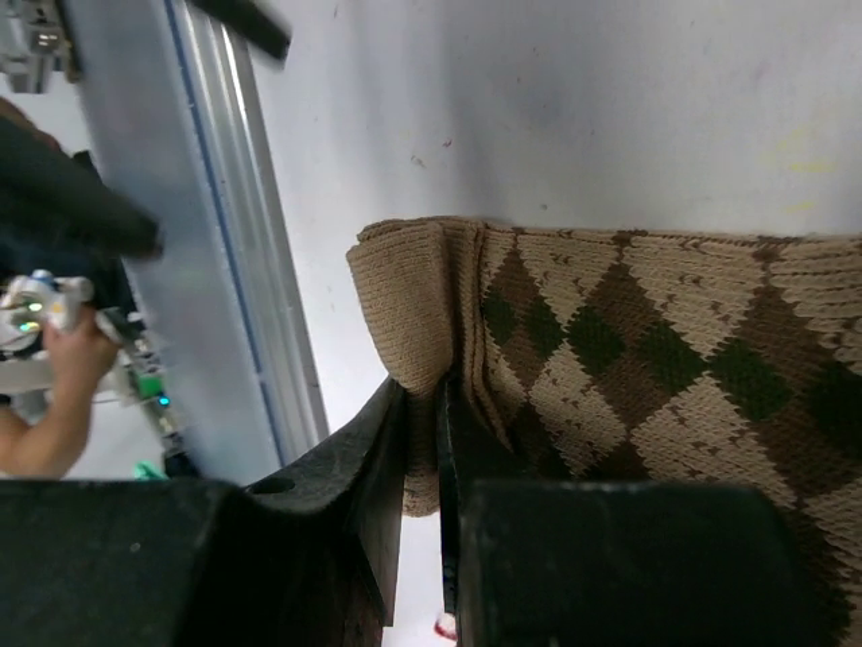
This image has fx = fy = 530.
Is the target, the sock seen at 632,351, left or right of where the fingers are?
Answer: Easy: right.
